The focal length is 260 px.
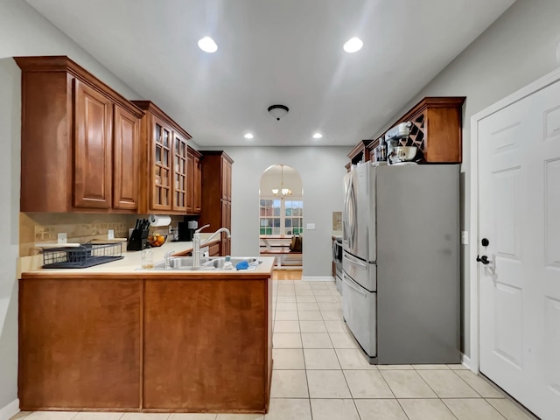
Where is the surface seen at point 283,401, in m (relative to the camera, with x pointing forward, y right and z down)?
(1.82, 0.02, 1.33)

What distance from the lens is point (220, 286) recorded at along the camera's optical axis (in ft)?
5.61

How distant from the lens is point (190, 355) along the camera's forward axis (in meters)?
1.71

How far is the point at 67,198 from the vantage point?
5.62 ft

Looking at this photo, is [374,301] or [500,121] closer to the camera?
[500,121]

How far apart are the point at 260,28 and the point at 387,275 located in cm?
223

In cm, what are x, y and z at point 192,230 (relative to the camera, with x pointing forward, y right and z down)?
(425, -142, 33)

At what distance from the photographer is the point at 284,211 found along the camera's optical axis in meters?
8.69

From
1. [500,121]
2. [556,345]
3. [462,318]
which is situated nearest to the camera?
[556,345]

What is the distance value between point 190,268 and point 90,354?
0.82 metres

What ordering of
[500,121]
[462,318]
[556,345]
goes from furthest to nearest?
1. [462,318]
2. [500,121]
3. [556,345]

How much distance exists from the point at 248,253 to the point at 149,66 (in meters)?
3.65

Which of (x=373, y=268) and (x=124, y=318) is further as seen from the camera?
(x=373, y=268)

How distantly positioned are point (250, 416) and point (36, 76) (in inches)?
101

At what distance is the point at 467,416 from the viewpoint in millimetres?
1673

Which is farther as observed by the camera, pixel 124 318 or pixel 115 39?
pixel 115 39

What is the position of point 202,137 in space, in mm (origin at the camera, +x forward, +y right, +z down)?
(4766, -1411, -1315)

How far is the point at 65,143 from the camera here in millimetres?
1694

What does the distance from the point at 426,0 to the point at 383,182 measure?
1270 millimetres

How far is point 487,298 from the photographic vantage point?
6.57ft

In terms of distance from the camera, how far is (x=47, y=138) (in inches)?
66.6

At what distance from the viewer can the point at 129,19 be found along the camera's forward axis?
186cm

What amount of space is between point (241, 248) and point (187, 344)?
3.59m
